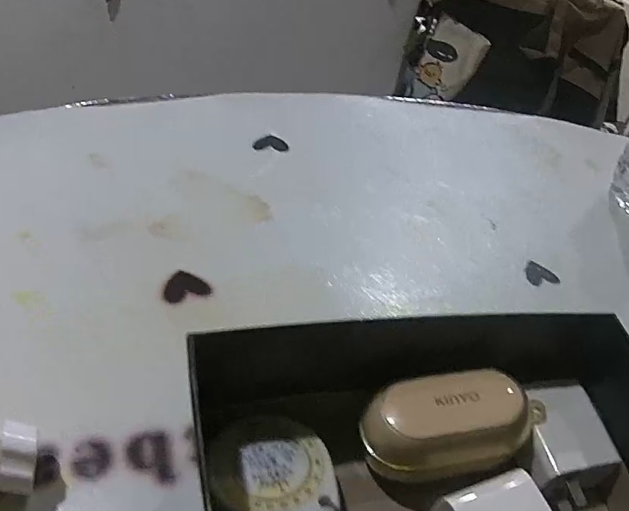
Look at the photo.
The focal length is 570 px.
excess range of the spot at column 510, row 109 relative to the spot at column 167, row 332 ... 0.83 metres
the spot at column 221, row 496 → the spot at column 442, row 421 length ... 0.09 metres
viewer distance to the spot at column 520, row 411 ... 0.22 metres
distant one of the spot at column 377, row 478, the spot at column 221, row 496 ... The spot at column 377, row 478
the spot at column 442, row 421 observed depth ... 0.21 metres
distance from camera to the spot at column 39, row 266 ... 0.31 metres
